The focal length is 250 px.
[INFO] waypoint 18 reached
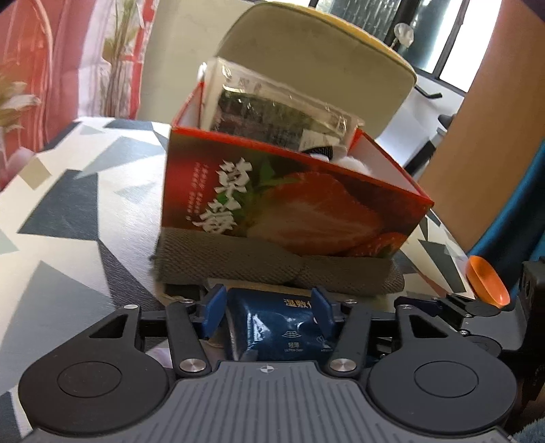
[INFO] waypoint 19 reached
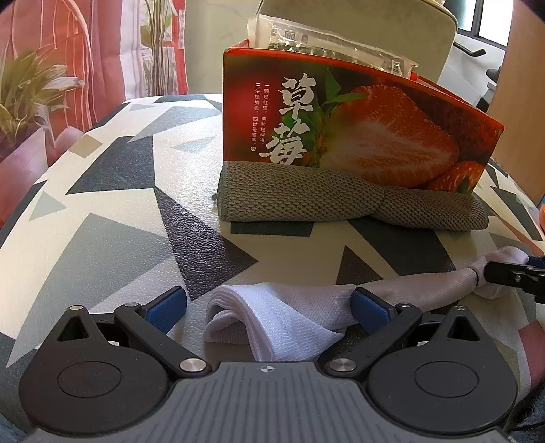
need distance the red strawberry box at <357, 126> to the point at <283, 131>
about 6.5 centimetres
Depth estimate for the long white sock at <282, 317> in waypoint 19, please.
about 11.6 centimetres
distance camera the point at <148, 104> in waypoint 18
about 139.4 centimetres
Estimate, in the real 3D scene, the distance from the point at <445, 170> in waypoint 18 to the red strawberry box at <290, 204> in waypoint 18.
about 69.5 centimetres
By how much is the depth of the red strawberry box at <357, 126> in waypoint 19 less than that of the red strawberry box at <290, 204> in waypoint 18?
4.3 centimetres
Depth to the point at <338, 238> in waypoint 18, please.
about 28.4 centimetres
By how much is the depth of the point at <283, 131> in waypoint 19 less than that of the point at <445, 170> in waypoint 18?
43.8 centimetres
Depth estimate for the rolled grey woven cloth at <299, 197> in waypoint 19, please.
about 20.0 centimetres
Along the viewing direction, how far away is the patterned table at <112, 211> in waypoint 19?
about 20.4 centimetres
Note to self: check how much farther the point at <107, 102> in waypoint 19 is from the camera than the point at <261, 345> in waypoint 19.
about 28.2 centimetres
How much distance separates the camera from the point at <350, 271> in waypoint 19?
about 18.5 centimetres
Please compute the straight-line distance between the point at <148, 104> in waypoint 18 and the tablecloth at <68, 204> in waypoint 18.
about 150.0 centimetres
